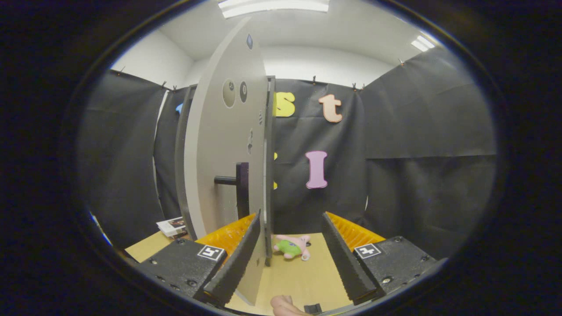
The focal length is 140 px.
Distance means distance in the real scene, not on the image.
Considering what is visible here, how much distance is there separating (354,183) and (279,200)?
62.2 cm

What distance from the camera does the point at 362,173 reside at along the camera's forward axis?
1054mm

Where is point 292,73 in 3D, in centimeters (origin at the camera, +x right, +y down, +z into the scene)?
(7.6, -108.1, 123.2)

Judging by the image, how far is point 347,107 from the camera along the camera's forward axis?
1.036 meters

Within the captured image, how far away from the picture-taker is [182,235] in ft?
1.889

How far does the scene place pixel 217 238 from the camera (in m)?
0.099

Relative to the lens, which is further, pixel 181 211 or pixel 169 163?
pixel 169 163

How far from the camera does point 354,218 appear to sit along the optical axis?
1068 mm

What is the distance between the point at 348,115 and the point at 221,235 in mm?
1212

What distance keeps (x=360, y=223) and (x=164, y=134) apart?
6.353ft

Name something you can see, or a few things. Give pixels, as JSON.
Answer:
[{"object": "shoe cabinet door", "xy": [219, 145]}, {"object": "tan tabletop", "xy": [303, 276]}]

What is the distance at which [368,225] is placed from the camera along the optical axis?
97.4 cm

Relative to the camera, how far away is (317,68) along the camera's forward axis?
1222mm

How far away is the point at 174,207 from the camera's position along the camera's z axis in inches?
35.06

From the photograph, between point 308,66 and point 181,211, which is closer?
point 181,211

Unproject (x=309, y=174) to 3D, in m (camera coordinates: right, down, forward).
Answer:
(0.183, 0.093, 1.068)

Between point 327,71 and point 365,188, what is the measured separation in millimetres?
1414

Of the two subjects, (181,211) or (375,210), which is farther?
(375,210)
